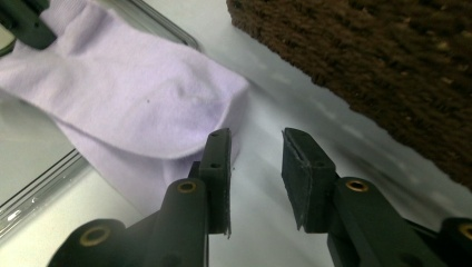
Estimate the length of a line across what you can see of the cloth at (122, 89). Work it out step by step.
Physical size ≈ 8.4 cm
Edge pixels: (74, 145), (166, 41)
Apparent size = √((166 − 74)² + (145 − 41)²) = 139 px
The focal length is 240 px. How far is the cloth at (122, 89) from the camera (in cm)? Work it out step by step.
Depth = focal length × physical size / apparent size = 240 × 8.4 / 139 = 14.5 cm
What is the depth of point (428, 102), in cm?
10.4
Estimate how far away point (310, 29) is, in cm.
12.8
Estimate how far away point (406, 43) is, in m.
0.096
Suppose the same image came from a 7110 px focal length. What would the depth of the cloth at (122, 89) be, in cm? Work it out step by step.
Depth = focal length × physical size / apparent size = 7110 × 8.4 / 139 = 429.7 cm
